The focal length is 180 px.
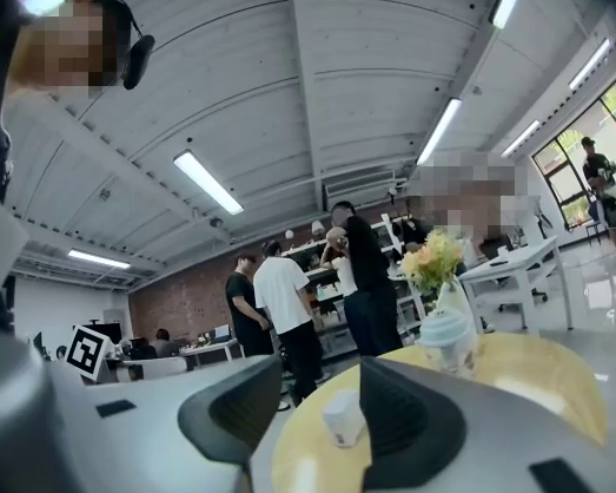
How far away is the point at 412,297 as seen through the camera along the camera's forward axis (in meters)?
2.351

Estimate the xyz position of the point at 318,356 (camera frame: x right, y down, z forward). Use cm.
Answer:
(9.0, 102.6, 145.7)

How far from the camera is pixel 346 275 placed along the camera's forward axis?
1.813 m

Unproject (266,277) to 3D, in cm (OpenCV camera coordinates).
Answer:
(-37.2, 27.5, 155.2)

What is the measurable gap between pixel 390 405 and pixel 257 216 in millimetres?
3618

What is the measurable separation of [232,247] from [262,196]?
1512 mm

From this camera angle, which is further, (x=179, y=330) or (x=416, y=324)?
(x=179, y=330)

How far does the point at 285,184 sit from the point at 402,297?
8.541 ft

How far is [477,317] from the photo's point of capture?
97.5cm

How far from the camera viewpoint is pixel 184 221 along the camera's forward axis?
2.841m

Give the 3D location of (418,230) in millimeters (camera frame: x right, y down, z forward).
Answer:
(1228, -203, 1774)

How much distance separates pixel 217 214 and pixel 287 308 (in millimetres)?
2268

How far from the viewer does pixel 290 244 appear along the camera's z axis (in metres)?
3.458

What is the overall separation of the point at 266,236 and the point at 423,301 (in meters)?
3.133

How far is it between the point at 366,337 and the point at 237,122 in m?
2.690

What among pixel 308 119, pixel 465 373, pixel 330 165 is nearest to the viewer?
pixel 465 373

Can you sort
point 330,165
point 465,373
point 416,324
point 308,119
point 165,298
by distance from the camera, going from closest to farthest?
1. point 465,373
2. point 308,119
3. point 416,324
4. point 330,165
5. point 165,298

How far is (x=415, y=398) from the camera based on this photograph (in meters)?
0.051

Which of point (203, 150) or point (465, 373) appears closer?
point (465, 373)

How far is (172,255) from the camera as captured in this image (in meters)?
3.618

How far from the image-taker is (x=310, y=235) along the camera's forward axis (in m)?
3.504

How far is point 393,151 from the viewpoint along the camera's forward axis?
270.8 centimetres

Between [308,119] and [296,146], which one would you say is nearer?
[308,119]
